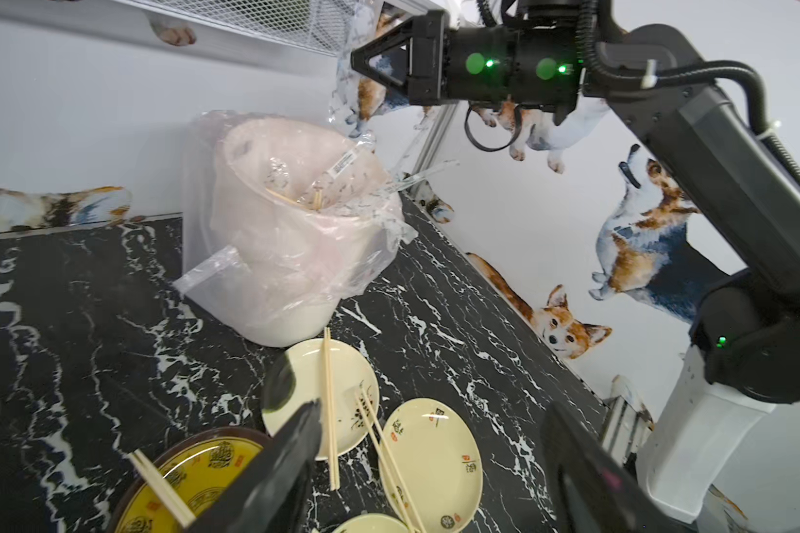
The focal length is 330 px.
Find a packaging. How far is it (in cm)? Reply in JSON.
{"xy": [277, 257], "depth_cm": 32.0}
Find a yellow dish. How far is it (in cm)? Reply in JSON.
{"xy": [206, 461], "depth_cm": 33.8}
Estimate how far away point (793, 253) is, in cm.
22.1
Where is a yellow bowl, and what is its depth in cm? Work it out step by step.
Position in the image: (426, 434)
Opposite edges: (402, 477), (477, 450)
Span in the image = √((477 − 402)² + (477 − 450)²) = 80 px
Physical span ≈ 11.4 cm
Depth = focal length × physical span ÷ span in the image = 330 × 11.4 ÷ 80 = 47.0 cm
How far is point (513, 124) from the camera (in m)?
0.780
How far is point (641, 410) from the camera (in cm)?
69.0
